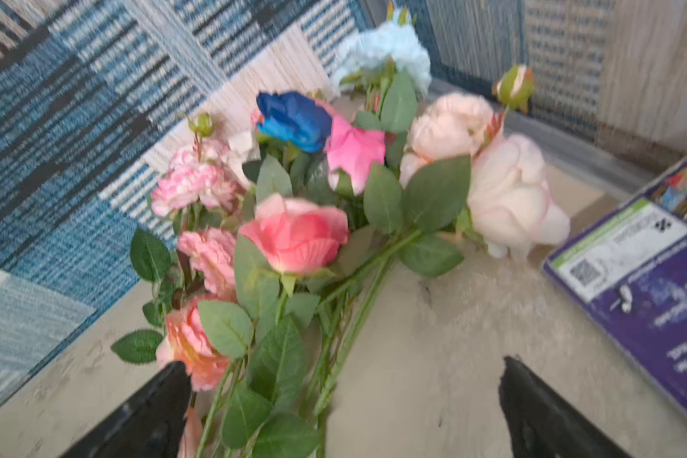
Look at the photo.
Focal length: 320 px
Cutting the photo along a vertical line between the pink bloom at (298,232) and the purple card at (681,273), which half, right or left, would the purple card at (681,273) end up in? Answer: right
For a person standing where the camera is and facing the same way, which hand, right or left, is nearer to the purple card at (681,273)? Answer: right
